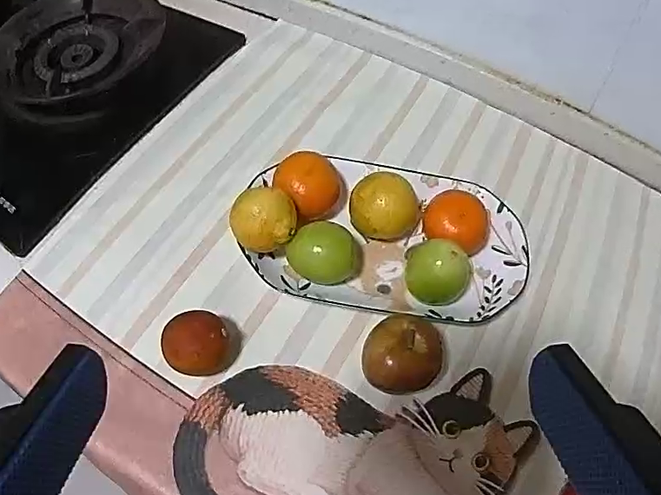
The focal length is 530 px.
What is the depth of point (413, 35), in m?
0.643
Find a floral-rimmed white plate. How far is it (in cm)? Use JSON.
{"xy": [501, 264], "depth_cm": 49.1}
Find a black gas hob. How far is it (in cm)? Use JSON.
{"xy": [14, 162], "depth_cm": 53.9}
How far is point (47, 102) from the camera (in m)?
0.531
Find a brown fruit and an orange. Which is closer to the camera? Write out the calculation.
Brown fruit: at (399, 358), depth ≈ 38.9 cm
Orange: at (458, 217), depth ≈ 47.0 cm
Comparison: 38.9 < 47.0
Closer: brown fruit
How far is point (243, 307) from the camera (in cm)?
46.6
